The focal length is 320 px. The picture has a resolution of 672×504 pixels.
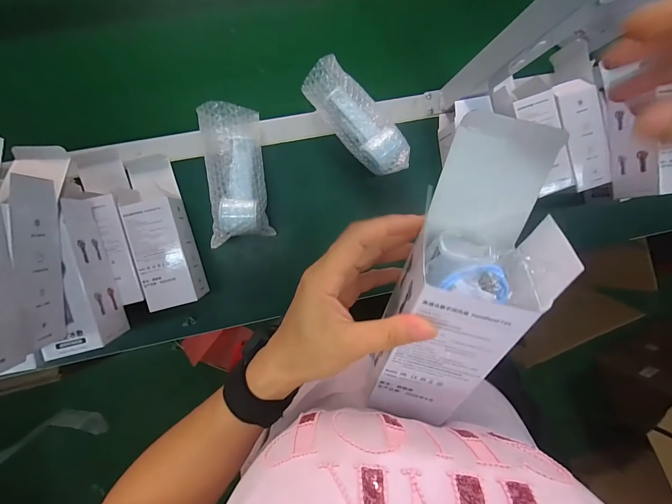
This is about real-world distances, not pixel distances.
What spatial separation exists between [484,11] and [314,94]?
0.305 m

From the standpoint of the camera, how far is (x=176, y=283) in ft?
1.567

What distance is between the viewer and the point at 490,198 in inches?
8.96

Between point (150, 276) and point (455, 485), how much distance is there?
0.466 metres

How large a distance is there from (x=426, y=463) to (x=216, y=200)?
0.433 metres

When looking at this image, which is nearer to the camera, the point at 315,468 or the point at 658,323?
the point at 315,468

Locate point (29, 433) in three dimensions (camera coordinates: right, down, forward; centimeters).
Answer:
(-136.2, 80.5, 140.4)

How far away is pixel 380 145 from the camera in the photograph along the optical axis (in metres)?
0.493

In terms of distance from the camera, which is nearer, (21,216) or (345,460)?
(345,460)

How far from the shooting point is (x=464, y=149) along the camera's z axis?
218 millimetres

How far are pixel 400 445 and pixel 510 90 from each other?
0.608 metres

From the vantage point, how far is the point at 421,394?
259 millimetres

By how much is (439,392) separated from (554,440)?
68.95 inches

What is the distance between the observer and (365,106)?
0.481 metres

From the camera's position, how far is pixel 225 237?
1.611ft

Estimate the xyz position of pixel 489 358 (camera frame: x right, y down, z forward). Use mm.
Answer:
(106, 74, 219)

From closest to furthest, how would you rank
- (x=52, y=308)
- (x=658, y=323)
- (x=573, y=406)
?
(x=52, y=308)
(x=658, y=323)
(x=573, y=406)

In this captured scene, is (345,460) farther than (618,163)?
No

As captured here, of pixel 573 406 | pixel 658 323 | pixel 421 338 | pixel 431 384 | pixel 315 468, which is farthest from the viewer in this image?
pixel 573 406

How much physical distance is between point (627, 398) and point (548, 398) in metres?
0.293

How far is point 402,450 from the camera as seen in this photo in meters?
0.182

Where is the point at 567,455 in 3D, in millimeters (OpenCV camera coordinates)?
(1079, 952, 1478)

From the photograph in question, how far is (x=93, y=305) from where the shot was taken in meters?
0.404
